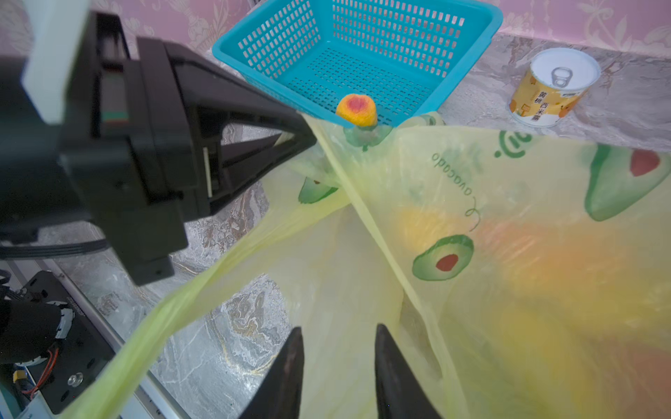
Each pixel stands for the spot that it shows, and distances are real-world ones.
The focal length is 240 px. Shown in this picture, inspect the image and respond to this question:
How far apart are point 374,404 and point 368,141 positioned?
0.767ft

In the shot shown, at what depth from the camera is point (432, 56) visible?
15.24 inches

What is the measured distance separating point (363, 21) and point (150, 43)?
43.5cm

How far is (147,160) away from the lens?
0.067 metres

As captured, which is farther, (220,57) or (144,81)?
(220,57)

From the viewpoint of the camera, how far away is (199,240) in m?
0.345

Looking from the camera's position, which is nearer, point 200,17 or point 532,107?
point 532,107

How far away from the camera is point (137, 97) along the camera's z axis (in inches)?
2.92

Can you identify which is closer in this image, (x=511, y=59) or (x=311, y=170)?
(x=311, y=170)

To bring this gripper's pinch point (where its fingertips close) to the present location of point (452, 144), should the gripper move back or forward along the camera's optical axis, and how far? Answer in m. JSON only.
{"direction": "forward", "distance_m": 0.045}

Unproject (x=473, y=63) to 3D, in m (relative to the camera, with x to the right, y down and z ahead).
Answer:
(0.156, -0.152, 0.271)

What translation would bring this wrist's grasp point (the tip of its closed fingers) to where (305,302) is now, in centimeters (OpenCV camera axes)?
(-3.7, 6.0, 18.7)

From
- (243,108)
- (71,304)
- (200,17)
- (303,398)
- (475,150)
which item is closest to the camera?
(243,108)

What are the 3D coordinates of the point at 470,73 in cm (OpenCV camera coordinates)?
(22.8, -21.0, 40.6)

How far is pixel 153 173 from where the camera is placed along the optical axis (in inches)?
2.76

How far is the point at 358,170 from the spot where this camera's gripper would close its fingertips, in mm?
88

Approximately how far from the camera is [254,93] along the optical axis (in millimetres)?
118

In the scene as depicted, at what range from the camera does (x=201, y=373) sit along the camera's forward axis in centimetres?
26.8

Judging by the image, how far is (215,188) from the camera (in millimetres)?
120

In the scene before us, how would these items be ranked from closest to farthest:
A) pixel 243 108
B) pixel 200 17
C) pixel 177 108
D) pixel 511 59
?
pixel 177 108 < pixel 243 108 < pixel 511 59 < pixel 200 17

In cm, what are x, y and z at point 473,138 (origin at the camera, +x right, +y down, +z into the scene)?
(7.9, -3.6, 13.7)

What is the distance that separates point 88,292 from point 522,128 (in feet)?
2.178

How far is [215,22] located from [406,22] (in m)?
0.541

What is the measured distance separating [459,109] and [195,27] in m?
0.660

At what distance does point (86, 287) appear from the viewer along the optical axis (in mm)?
339

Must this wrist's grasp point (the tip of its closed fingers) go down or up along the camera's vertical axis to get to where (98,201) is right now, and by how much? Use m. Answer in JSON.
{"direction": "up", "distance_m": 0.051}

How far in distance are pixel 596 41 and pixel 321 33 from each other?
0.489m
